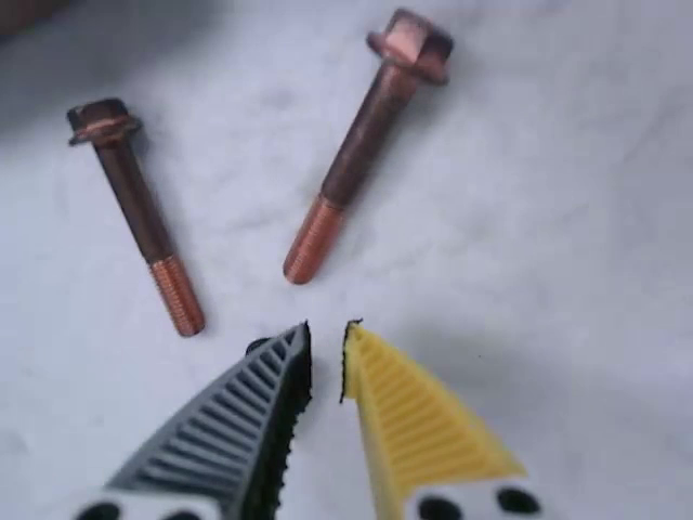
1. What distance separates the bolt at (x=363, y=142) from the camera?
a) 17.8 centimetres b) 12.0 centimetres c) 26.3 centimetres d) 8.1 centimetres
b
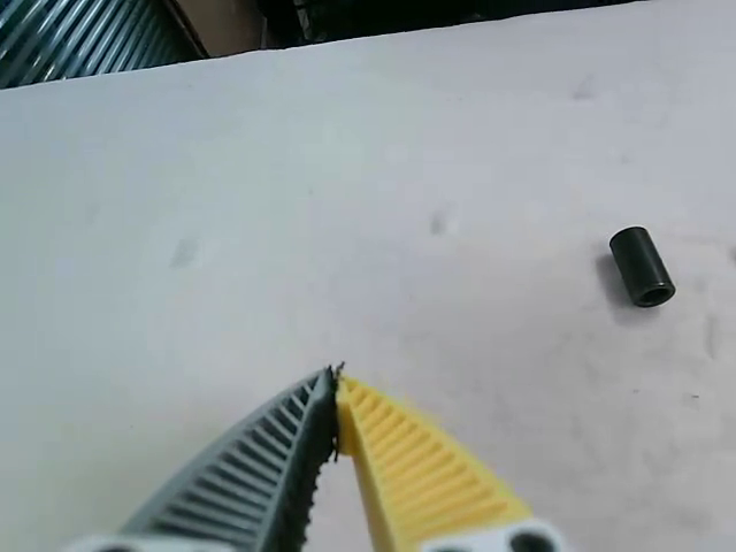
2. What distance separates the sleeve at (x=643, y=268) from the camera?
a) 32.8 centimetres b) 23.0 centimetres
b
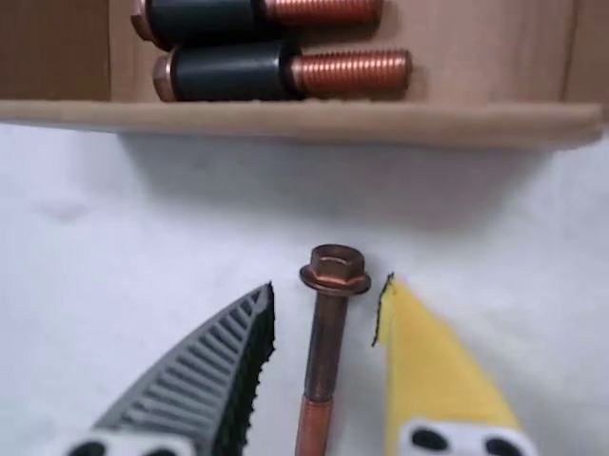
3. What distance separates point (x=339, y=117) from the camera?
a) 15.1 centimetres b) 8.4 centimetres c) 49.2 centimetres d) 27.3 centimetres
b
